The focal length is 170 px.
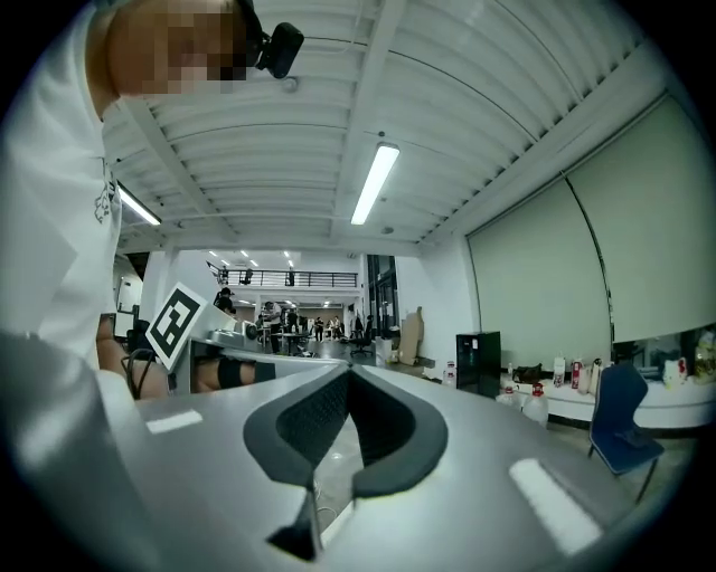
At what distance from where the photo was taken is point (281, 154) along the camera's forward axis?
60.01 inches

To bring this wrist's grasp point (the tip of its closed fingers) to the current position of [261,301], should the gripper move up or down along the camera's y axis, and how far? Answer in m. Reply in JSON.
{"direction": "down", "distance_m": 0.564}

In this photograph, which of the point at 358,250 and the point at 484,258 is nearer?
the point at 484,258

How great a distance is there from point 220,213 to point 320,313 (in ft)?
14.391

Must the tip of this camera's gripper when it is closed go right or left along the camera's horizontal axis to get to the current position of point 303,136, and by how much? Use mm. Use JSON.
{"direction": "left", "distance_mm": 489}

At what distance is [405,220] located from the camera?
2.922 m

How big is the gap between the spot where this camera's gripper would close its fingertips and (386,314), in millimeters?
5484

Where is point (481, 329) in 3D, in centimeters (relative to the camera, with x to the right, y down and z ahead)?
(207.9, 75.5, 232.8)

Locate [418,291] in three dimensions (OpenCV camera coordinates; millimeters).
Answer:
(1569, 201, 3919)

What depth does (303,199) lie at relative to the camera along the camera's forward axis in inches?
90.95

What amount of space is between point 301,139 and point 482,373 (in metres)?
3.224

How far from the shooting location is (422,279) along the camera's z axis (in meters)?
3.807

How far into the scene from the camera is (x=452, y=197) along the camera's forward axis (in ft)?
7.325

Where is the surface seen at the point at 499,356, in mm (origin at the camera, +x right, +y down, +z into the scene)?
(1814, 926, 1629)

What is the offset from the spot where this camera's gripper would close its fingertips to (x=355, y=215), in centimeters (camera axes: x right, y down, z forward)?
(2.9, -94.1, 202.9)

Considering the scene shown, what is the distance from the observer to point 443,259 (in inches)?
122.07

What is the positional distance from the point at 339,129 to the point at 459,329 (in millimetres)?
3278

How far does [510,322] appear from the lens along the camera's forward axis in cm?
184.2

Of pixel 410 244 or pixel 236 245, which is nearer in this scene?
pixel 236 245

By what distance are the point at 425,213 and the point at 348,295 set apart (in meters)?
3.722

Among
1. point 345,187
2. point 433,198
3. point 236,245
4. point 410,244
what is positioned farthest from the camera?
point 410,244

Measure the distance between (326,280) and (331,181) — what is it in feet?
13.137

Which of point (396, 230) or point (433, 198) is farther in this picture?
point (396, 230)

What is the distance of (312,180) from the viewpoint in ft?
6.456

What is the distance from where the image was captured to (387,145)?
1.160 meters

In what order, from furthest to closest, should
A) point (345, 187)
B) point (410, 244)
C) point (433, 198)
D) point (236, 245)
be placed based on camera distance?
1. point (410, 244)
2. point (236, 245)
3. point (433, 198)
4. point (345, 187)

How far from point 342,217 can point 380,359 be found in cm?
385.3
